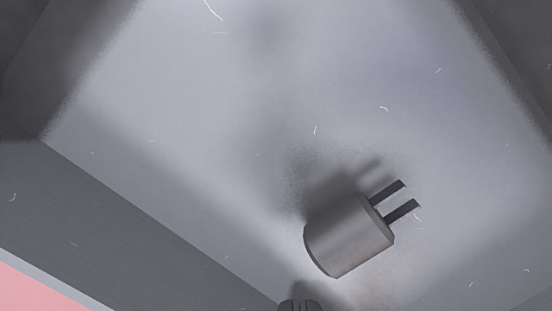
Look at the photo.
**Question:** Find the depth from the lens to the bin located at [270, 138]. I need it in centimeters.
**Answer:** about 12.8 cm

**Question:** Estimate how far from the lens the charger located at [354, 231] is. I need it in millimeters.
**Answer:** about 119 mm

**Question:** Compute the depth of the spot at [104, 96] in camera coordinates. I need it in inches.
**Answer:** about 4.7 in

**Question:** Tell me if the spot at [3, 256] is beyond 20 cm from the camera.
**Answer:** no

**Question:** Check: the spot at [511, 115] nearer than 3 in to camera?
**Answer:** no

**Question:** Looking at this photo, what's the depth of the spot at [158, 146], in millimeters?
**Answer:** about 128 mm

